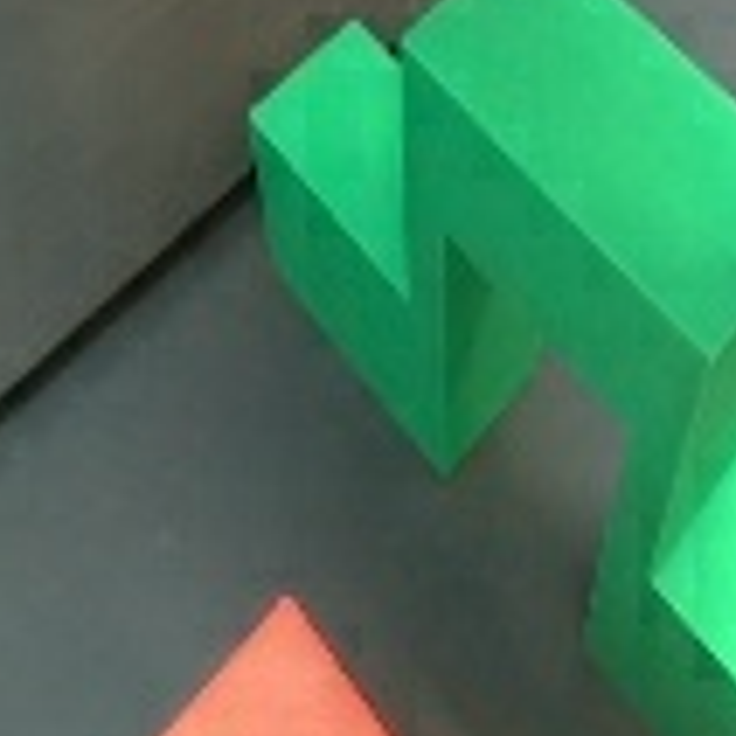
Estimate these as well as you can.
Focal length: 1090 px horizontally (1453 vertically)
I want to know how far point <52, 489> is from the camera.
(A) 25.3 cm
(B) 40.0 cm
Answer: (A) 25.3 cm
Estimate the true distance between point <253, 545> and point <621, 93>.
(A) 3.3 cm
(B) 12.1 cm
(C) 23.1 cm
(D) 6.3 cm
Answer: (B) 12.1 cm
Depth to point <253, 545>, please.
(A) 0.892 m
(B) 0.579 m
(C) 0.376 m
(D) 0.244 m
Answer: (D) 0.244 m
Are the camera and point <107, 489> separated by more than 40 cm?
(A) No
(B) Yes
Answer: (A) No
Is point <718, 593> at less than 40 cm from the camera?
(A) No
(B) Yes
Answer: (B) Yes
